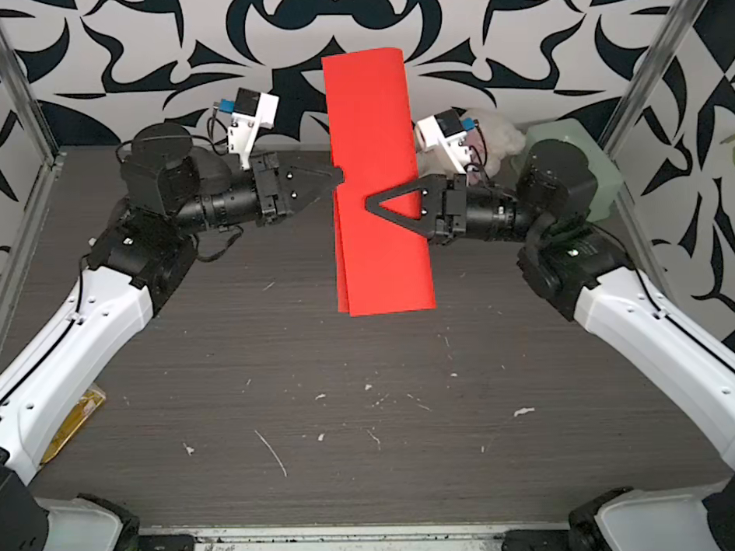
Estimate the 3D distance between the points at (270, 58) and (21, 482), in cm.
83.5
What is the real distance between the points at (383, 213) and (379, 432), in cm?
40.0
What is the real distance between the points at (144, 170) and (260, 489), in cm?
52.5
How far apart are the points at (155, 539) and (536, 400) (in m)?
0.574
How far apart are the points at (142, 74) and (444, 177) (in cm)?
71.8
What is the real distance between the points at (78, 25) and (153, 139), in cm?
60.6
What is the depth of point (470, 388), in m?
0.903
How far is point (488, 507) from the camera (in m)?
0.805
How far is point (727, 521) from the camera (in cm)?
45.6
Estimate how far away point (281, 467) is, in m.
0.835
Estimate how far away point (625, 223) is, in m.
1.153
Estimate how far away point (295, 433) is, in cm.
86.2
